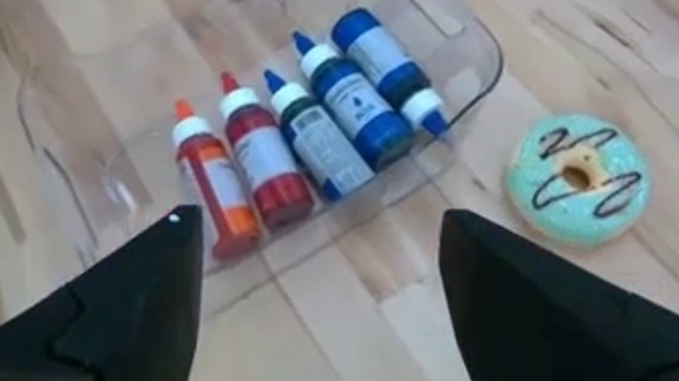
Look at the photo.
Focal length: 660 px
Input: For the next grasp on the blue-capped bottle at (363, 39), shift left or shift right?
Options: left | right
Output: right
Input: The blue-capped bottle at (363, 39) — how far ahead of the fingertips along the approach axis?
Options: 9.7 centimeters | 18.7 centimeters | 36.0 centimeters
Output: 36.0 centimeters
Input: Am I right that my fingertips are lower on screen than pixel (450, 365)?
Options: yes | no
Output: no
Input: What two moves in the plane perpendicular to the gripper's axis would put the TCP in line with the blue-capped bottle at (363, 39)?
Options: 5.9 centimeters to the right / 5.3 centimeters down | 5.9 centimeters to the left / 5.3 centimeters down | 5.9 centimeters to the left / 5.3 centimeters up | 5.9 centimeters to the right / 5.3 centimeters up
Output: 5.9 centimeters to the right / 5.3 centimeters down
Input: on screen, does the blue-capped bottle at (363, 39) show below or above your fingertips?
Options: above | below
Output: above
